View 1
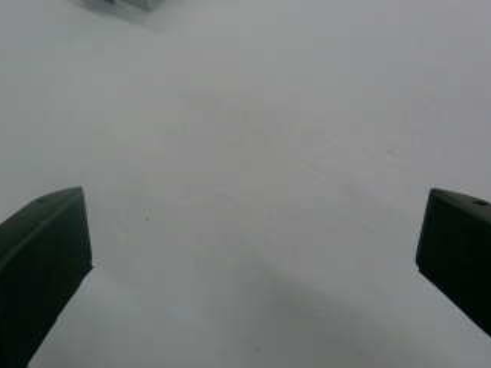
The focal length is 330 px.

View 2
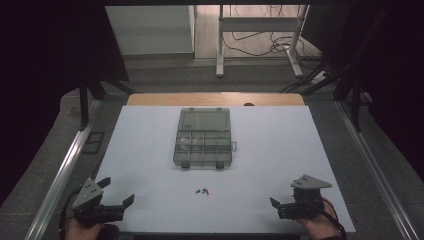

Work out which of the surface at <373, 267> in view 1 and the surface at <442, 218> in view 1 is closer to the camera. The surface at <442, 218> in view 1.
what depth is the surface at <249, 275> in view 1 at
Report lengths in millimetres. Roughly 146 mm.
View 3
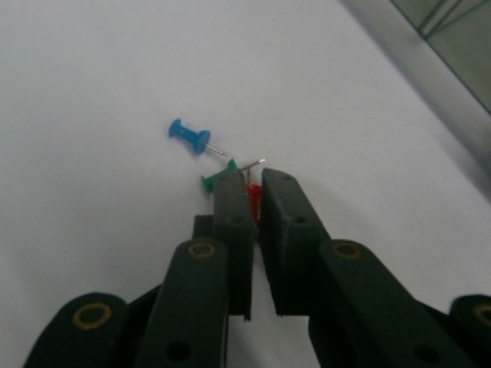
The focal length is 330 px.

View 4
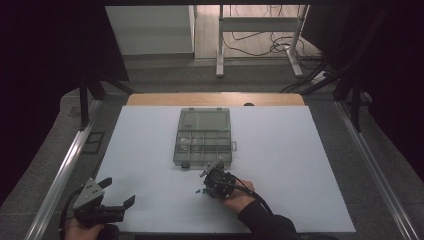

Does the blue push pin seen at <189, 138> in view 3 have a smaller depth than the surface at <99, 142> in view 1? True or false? True.
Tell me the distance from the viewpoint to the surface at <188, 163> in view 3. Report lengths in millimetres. Roughly 116 mm.
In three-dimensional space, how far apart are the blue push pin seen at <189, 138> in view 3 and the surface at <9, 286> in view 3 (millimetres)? Roughly 79 mm.
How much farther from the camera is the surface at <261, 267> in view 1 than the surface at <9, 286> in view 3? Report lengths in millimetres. 41 mm.
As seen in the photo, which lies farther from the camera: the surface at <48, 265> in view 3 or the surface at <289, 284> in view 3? The surface at <48, 265> in view 3.
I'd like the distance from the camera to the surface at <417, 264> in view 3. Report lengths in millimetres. Roughly 112 mm.
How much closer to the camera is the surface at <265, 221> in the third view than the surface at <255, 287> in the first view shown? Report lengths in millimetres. 55 mm.
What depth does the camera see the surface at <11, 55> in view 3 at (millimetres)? Roughly 122 mm.
